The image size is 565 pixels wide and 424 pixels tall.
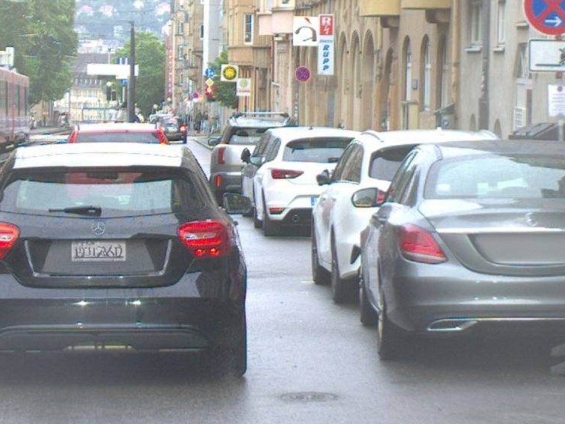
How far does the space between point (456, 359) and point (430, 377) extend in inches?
9.2

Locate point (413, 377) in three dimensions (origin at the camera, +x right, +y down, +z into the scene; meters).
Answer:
(0.79, 0.99, 15.79)

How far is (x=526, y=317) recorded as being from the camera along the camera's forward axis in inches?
630

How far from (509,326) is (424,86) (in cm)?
4706

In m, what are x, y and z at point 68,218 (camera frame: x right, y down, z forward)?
(-1.23, 0.04, 14.89)

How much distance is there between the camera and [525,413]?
1418cm

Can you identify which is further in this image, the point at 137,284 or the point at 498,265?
the point at 498,265

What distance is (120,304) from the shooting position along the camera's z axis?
48.1 feet

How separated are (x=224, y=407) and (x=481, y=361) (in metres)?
2.33

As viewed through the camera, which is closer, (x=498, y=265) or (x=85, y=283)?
(x=85, y=283)

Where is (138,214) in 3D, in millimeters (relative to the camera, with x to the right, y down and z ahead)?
(-823, 14, 14861)

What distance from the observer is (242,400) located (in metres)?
14.6

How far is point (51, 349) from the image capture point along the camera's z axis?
48.4 feet

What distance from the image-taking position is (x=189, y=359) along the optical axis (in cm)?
1526

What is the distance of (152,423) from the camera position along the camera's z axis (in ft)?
48.1

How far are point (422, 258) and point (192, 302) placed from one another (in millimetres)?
3989

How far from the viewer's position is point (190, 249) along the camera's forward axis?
1490 centimetres

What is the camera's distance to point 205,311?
14901 millimetres

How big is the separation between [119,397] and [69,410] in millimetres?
450

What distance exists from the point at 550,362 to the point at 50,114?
3.79 m
